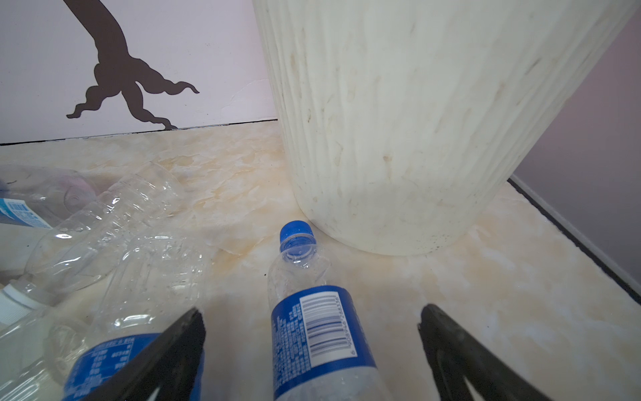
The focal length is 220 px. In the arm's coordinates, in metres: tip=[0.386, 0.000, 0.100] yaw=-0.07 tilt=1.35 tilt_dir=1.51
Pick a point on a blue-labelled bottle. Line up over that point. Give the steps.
Blue-labelled bottle: at (322, 332)
Spot straight below the gripper: (317, 352)
Offset right in the picture ~ 0.003 m
Offset up in the picture ~ 0.008 m
Picture right, in the arm's axes = (cos(yaw), sin(yaw)) = (cos(-0.07), sin(-0.07)) = (0.998, -0.070)
Picture up, in the arm's axes = (-sin(yaw), cos(yaw)) = (0.070, 0.998)
Move = offset right * picture right + offset up * picture up = 0.003 * (0.998, -0.070) + 0.008 * (0.070, 0.998) = (0.004, 0.008) m
Target = tip + move = (0.386, 0.000) + (0.004, 0.008) = (0.390, 0.008) m
Distance to move = sqrt(0.004**2 + 0.008**2) = 0.009 m
Lined up before moving (within 0.02 m)? 0.009 < 0.02, so yes
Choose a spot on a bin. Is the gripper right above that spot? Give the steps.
Bin: at (398, 121)
Spot straight below the gripper: (317, 352)
Offset right in the picture ~ 0.050 m
Offset up in the picture ~ 0.078 m
Picture right, in the arm's axes = (cos(yaw), sin(yaw)) = (cos(-0.07), sin(-0.07)) = (0.998, -0.070)
Picture up, in the arm's axes = (-sin(yaw), cos(yaw)) = (0.070, 0.998)
Move = offset right * picture right + offset up * picture up = 0.050 * (0.998, -0.070) + 0.078 * (0.070, 0.998) = (0.055, 0.074) m
Target = tip + move = (0.386, 0.000) + (0.055, 0.074) = (0.441, 0.074) m
Distance to move = sqrt(0.055**2 + 0.074**2) = 0.092 m
Lined up (within 0.02 m)? 0.092 >= 0.02, so no
